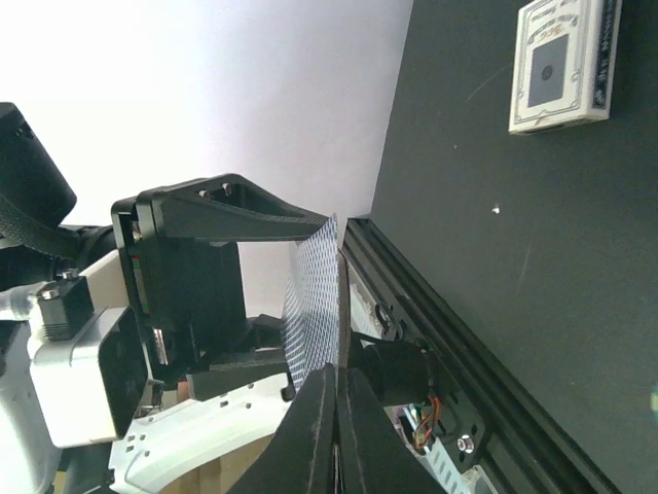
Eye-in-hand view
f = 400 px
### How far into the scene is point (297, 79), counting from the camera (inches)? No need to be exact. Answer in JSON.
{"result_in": 22}

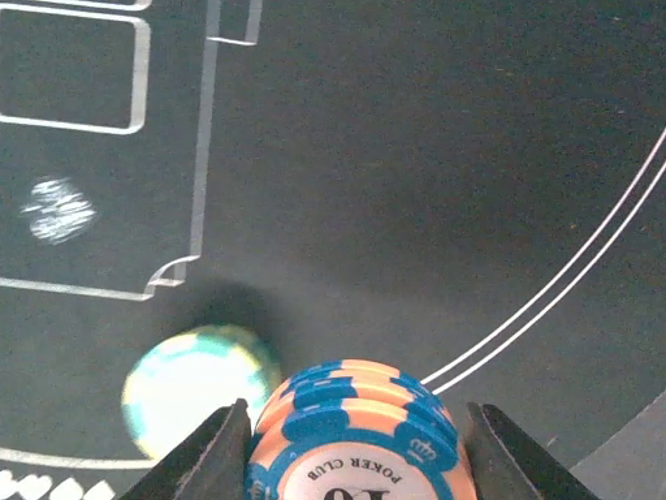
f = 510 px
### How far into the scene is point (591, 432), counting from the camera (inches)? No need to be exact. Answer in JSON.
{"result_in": 6}

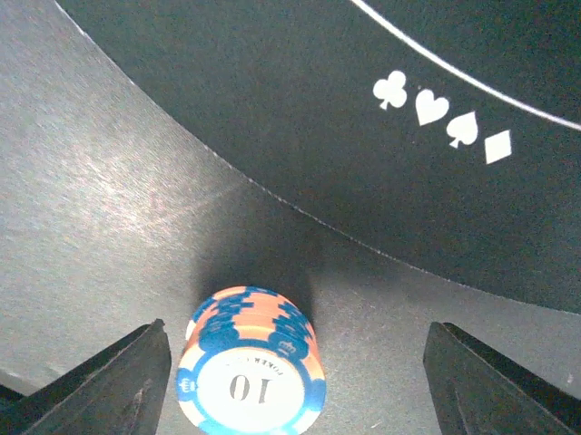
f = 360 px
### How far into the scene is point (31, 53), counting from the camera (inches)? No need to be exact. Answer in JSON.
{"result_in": 4}

